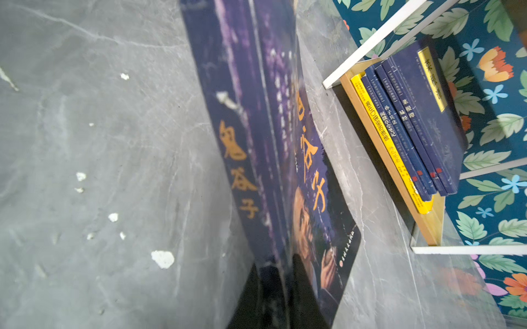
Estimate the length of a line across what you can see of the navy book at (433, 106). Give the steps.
Physical size ≈ 18.4 cm
Edge pixels: (405, 48), (462, 164)
Size in pixels = √((462 − 405)² + (164 − 48)²) = 129 px
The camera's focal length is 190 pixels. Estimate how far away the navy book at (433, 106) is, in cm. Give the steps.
Distance from the camera = focal length × physical size ÷ size in pixels = 190 × 18.4 ÷ 129 = 27.1 cm
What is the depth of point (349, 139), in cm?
28.9
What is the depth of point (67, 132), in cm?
10.6
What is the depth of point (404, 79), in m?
0.23
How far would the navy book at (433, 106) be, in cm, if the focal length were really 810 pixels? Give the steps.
Distance from the camera = focal length × physical size ÷ size in pixels = 810 × 18.4 ÷ 129 = 115.5 cm
